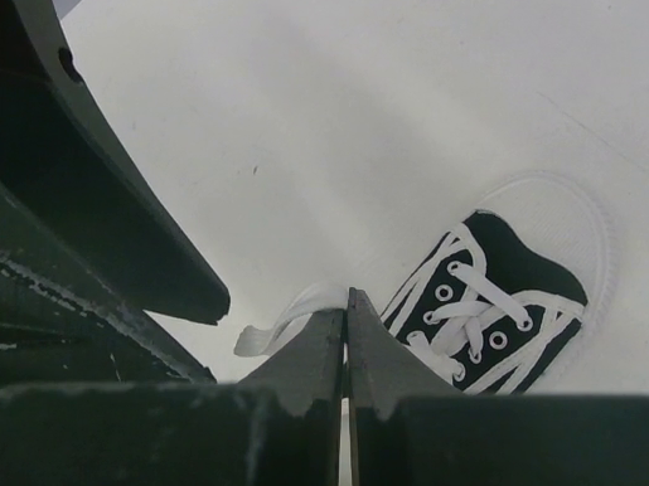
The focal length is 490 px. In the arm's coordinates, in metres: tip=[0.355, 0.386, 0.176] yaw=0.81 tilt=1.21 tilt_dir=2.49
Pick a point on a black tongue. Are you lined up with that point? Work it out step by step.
Black tongue: at (516, 268)
Spot straight below the gripper: (426, 352)
Gap right in the image ~ 0.055 m
Gap up in the image ~ 0.036 m
Image right, in the arm's axes = (cos(yaw), sin(yaw)) = (cos(0.81), sin(0.81)) = (0.689, 0.724)
Image up, in the arm's axes = (-sin(yaw), cos(yaw)) = (-0.724, 0.689)
Move = gap right * image right + gap up * image up = 0.055 * (0.689, 0.724) + 0.036 * (-0.724, 0.689) = (0.012, 0.065) m
Target = tip + move = (0.355, 0.386) + (0.012, 0.065) = (0.367, 0.451) m
Length of the move = sqrt(0.012**2 + 0.065**2) = 0.066 m
Lined up (within 0.02 m)? 0.066 >= 0.02, so no
